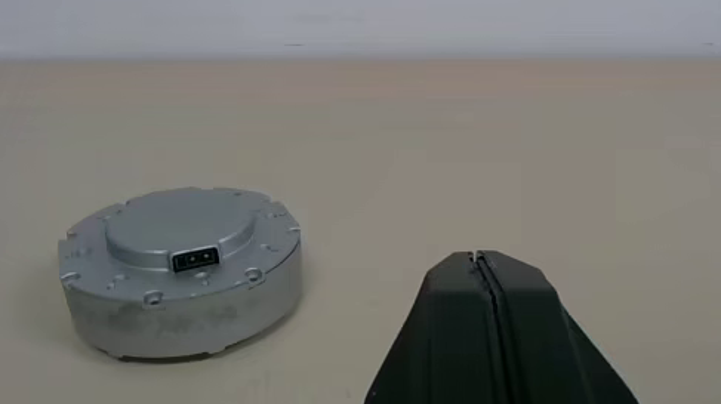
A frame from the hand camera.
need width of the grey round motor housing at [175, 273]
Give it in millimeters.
around 83 mm
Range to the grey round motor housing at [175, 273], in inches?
around 8 in
